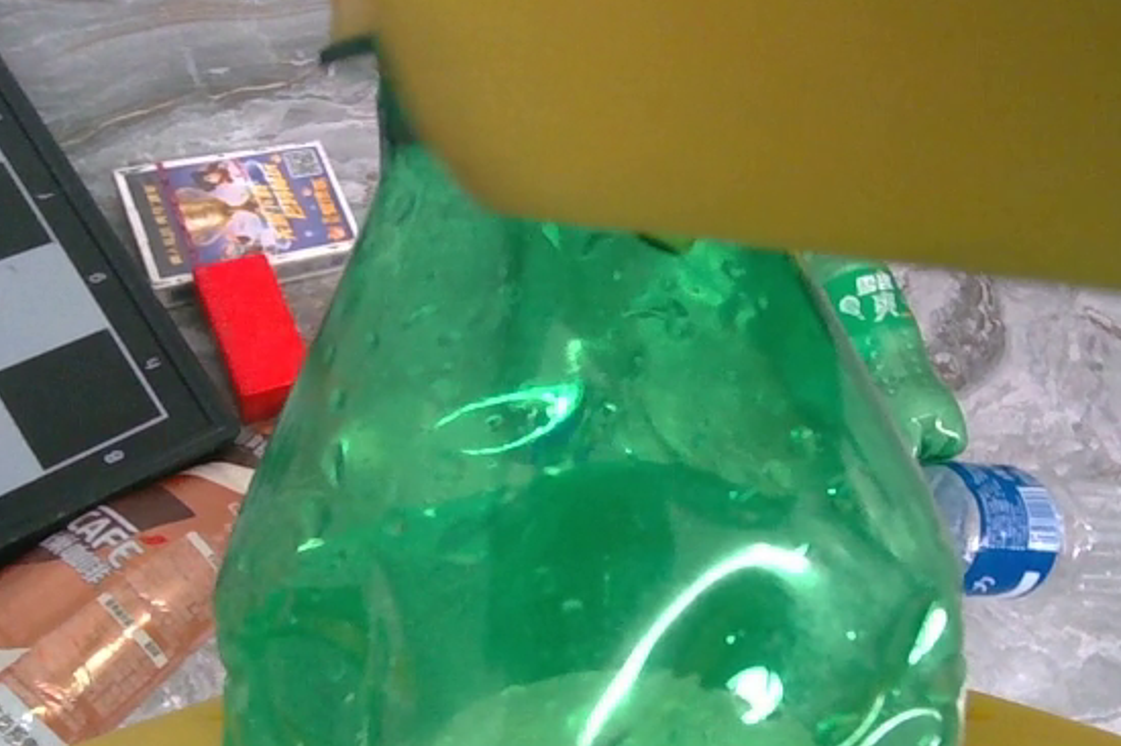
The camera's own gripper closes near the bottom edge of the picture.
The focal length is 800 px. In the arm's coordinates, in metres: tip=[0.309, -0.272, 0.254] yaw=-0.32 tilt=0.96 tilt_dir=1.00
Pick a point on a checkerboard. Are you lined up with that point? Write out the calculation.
Checkerboard: pixel (66, 392)
Where the gripper would land if it went straight down: (595, 719)
Gap right in the image ≈ -0.127 m
Gap up in the image ≈ 0.119 m
Image right, in the arm's axes = (cos(yaw), sin(yaw)) = (cos(-0.32), sin(-0.32)) = (0.949, -0.315)
Image up, in the arm's axes = (-sin(yaw), cos(yaw)) = (0.315, 0.949)
Move = gap right × image right + gap up × image up = -0.127 × (0.949, -0.315) + 0.119 × (0.315, 0.949) = (-0.083, 0.153) m
Target = tip + move = (0.309, -0.272) + (-0.083, 0.153) = (0.226, -0.119) m
Distance to move = √((-0.083)² + 0.153²) = 0.174 m
Lined up (within 0.02 m)? 0.174 ≥ 0.02, so no
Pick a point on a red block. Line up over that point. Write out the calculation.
Red block: pixel (259, 341)
Where the gripper would land if it went straight down: (595, 719)
Gap right in the image ≈ -0.071 m
Gap up in the image ≈ 0.157 m
Image right, in the arm's axes = (cos(yaw), sin(yaw)) = (cos(-0.32), sin(-0.32)) = (0.949, -0.315)
Image up, in the arm's axes = (-sin(yaw), cos(yaw)) = (0.315, 0.949)
Move = gap right × image right + gap up × image up = -0.071 × (0.949, -0.315) + 0.157 × (0.315, 0.949) = (-0.018, 0.171) m
Target = tip + move = (0.309, -0.272) + (-0.018, 0.171) = (0.291, -0.101) m
Distance to move = √((-0.018)² + 0.171²) = 0.172 m
Lined up before moving (within 0.02 m)? 0.172 ≥ 0.02, so no
